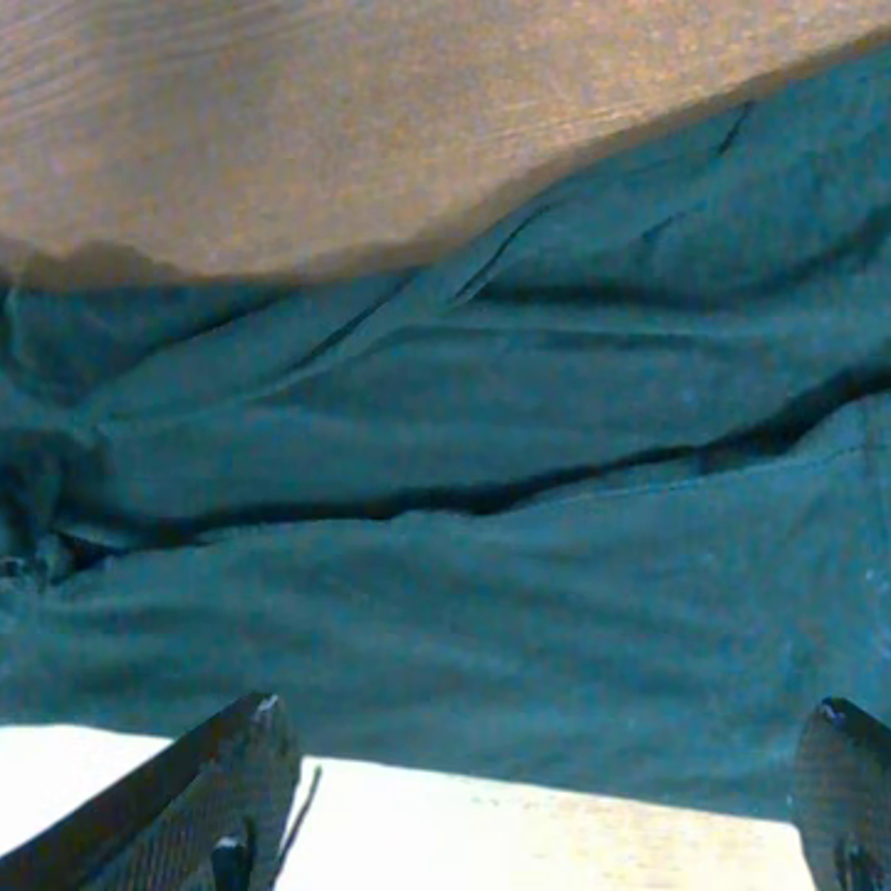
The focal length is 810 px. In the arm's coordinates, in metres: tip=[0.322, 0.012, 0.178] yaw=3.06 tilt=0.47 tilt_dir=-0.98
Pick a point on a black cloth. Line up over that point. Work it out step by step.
Black cloth: pixel (580, 493)
Going straight down, the gripper lands at: (714, 513)
Error right in the picture ≈ -0.047 m
Error up in the picture ≈ 0.005 m
Picture right, in the arm's axes = (cos(yaw), sin(yaw)) = (cos(3.06), sin(3.06)) = (-0.997, 0.082)
Picture up, in the arm's axes = (-sin(yaw), cos(yaw)) = (-0.082, -0.997)
Move = error right · picture right + error up · picture up = -0.047 · (-0.997, 0.082) + 0.005 · (-0.082, -0.997) = (0.046, -0.009) m
Goal = tip + move = (0.322, 0.012) + (0.046, -0.009) = (0.368, 0.003) m
Distance to move = √(0.046² + (-0.009)²) = 0.047 m
Lined up before moving (within 0.02 m)? 0.047 ≥ 0.02, so no
